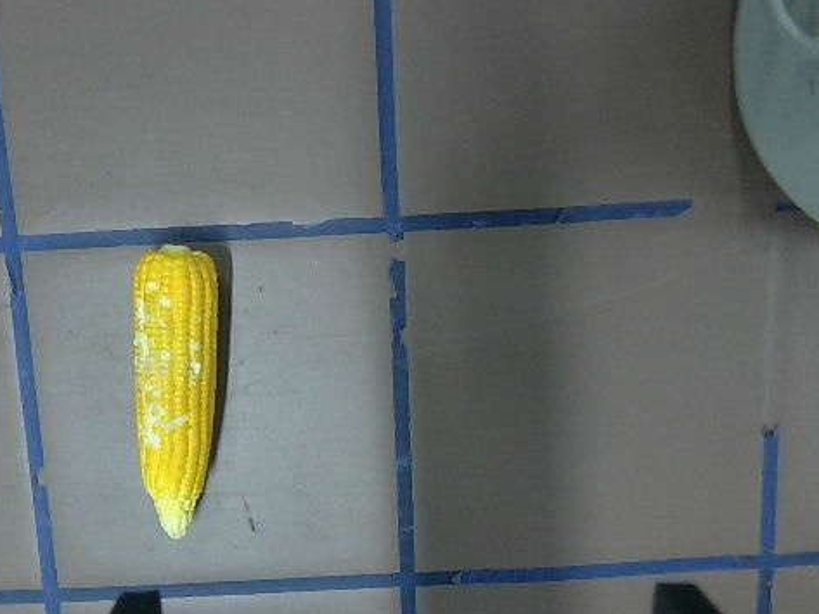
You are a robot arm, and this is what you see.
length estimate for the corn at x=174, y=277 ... 7.2 inches
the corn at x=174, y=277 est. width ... 1.8 inches
